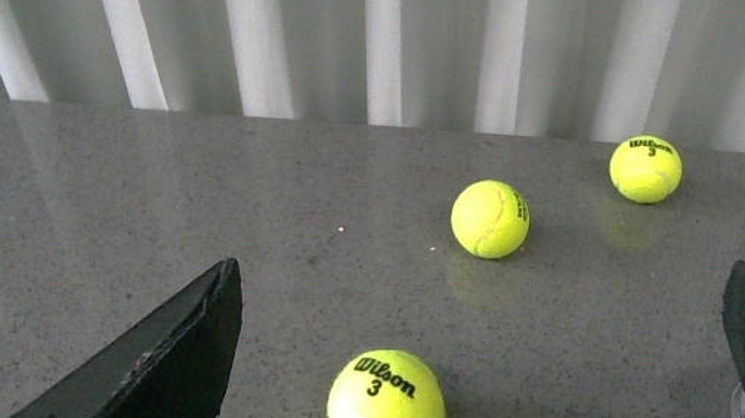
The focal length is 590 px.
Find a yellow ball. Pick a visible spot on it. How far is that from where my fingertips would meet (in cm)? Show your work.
Where the fingertips would meet: at (475, 285), depth ≈ 10.2 cm
Yellow ball: at (386, 402), depth ≈ 32.2 cm
Ahead = object depth - fingertip depth = 32.2 - 10.2 = 22.0 cm
Right of the fingertips ≈ -2.9 cm
Down from the fingertips ≈ 11.1 cm
Straight-line distance = √(ahead² + right² + down²) = √(22.0² + (-2.9)² + 11.1²) = 24.8 cm
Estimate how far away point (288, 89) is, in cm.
70.8
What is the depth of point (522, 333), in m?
0.443
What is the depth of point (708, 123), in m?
0.716
